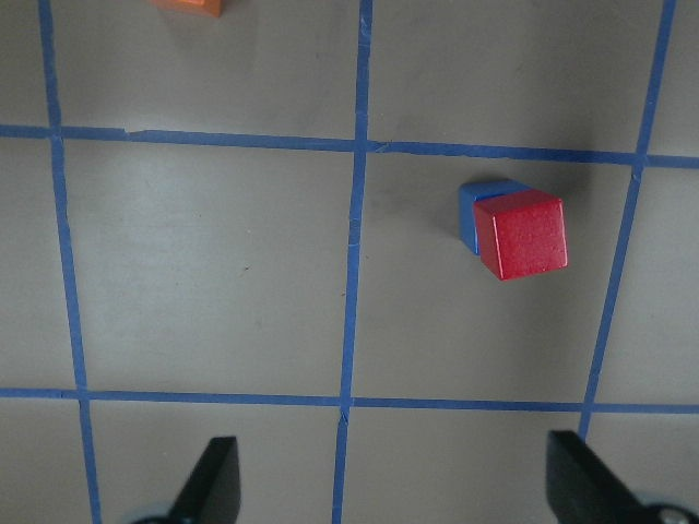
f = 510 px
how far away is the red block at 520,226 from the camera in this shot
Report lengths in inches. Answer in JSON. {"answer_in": 13.6}
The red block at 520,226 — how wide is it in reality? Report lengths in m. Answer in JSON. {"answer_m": 0.060}
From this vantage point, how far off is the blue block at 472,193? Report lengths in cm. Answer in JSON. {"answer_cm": 40.0}
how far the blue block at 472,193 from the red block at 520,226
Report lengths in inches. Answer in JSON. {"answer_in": 2.5}
